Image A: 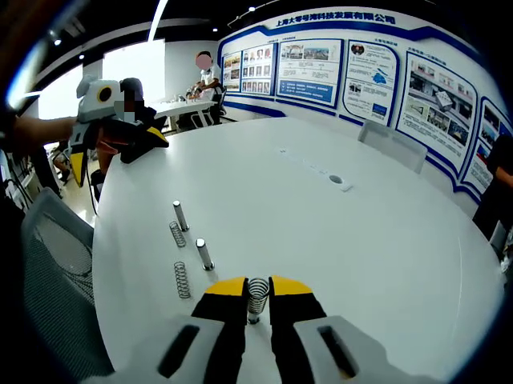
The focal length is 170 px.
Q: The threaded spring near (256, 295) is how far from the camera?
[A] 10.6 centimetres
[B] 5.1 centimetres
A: [A] 10.6 centimetres
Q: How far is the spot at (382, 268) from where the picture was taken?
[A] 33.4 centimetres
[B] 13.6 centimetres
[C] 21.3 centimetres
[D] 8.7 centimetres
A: [C] 21.3 centimetres
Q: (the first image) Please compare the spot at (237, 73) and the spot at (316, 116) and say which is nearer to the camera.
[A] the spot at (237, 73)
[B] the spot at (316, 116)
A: [B] the spot at (316, 116)
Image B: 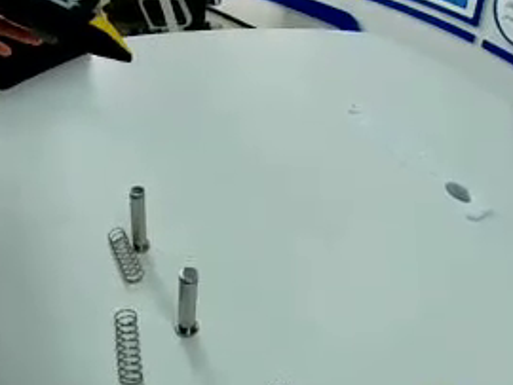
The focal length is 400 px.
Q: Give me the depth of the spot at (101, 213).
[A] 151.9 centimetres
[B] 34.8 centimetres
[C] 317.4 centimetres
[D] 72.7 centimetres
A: [B] 34.8 centimetres
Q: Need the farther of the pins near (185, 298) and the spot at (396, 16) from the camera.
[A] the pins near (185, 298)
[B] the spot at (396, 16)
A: [B] the spot at (396, 16)
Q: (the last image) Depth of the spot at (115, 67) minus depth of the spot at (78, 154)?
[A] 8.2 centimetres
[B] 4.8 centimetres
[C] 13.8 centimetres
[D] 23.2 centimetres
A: [D] 23.2 centimetres
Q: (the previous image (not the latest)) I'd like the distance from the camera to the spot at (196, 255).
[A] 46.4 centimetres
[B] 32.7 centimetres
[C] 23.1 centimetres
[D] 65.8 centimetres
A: [C] 23.1 centimetres
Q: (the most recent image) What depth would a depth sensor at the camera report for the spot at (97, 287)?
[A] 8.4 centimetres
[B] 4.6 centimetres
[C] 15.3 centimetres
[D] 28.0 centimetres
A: [D] 28.0 centimetres
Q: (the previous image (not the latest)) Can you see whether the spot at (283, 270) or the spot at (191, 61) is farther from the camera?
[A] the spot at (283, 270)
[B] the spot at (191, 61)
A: [B] the spot at (191, 61)
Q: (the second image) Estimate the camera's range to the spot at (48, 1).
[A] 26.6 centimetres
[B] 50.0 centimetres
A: [A] 26.6 centimetres
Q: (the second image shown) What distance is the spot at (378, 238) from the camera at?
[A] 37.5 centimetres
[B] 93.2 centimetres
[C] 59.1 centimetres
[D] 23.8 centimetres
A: [A] 37.5 centimetres
